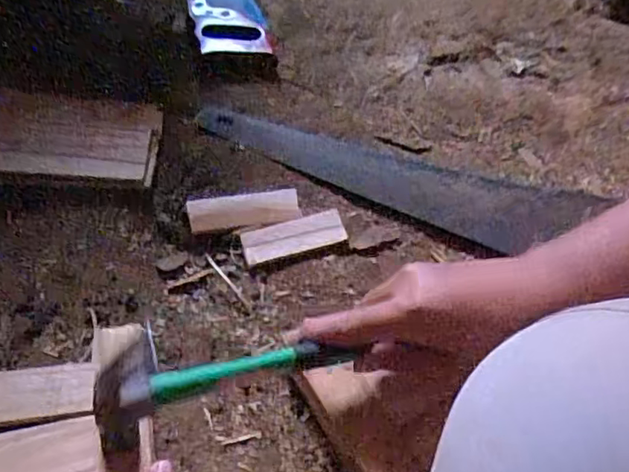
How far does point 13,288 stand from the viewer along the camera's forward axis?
1.522 ft

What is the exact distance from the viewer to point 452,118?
0.654 meters

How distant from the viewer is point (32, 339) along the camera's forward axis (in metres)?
0.443

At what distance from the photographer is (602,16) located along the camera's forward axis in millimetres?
787

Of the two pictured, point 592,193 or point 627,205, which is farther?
point 592,193

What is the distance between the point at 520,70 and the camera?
2.325ft

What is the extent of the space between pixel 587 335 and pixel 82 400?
0.317 meters

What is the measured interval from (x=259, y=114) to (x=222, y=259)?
185 millimetres

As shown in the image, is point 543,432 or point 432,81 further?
point 432,81

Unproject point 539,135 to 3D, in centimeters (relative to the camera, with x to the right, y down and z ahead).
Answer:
(24.2, -10.8, 64.0)

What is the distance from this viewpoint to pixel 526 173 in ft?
1.992

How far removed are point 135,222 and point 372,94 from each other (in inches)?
12.19

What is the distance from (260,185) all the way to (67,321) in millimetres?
210

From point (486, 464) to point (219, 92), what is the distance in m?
0.496

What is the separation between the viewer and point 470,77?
70.2 centimetres

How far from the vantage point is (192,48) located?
65.5cm

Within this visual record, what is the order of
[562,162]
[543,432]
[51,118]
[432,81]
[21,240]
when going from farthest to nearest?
[432,81] > [562,162] > [51,118] > [21,240] > [543,432]

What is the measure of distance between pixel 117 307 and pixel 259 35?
1.211 feet

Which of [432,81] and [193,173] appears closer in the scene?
[193,173]

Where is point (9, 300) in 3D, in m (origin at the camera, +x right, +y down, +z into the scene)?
(-0.243, 0.051, 0.457)

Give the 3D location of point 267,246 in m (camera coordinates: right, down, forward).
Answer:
(-0.041, 0.009, 0.510)

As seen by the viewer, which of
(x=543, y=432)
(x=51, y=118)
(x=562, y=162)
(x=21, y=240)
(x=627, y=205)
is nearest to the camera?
(x=543, y=432)

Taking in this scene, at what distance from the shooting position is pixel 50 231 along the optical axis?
19.59 inches
